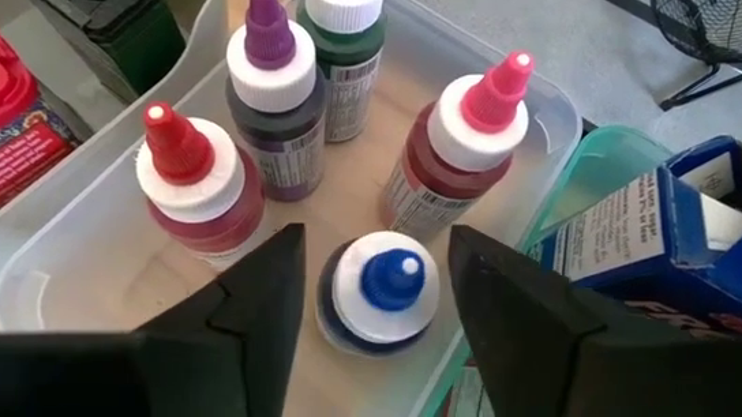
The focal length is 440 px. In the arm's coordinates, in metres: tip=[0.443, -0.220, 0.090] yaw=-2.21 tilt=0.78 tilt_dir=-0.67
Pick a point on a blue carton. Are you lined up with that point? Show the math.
Blue carton: at (671, 247)
Spot straight below the gripper: (383, 244)
Offset right in the image ≈ 0.059 m
Offset up in the image ≈ -0.004 m
Image right, in the arm's axes = (cos(yaw), sin(yaw)) = (cos(-2.21), sin(-2.21)) = (-0.597, -0.803)
Image up, in the arm's axes = (-sin(yaw), cos(yaw)) = (0.803, -0.597)
Move = offset right · image right + offset up · image up = 0.059 · (-0.597, -0.803) + (-0.004) · (0.803, -0.597) = (-0.038, -0.045) m
Goal = tip + move = (0.443, -0.220) + (-0.038, -0.045) = (0.405, -0.265) m
Distance to move = √((-0.038)² + (-0.045)²) = 0.059 m
Lined up (within 0.02 m)? 0.059 ≥ 0.02, so no
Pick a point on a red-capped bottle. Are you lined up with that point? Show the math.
Red-capped bottle: at (468, 131)
Spot straight below the gripper: (383, 244)
Offset right in the image ≈ 0.027 m
Offset up in the image ≈ 0.035 m
Image right, in the arm's axes = (cos(yaw), sin(yaw)) = (cos(-2.21), sin(-2.21)) = (-0.597, -0.803)
Image up, in the arm's axes = (-sin(yaw), cos(yaw)) = (0.803, -0.597)
Move = offset right · image right + offset up · image up = 0.027 · (-0.597, -0.803) + 0.035 · (0.803, -0.597) = (0.012, -0.043) m
Goal = tip + move = (0.443, -0.220) + (0.012, -0.043) = (0.455, -0.263) m
Distance to move = √(0.012² + (-0.043)²) = 0.045 m
Lined up (within 0.02 m)? 0.045 ≥ 0.02, so no
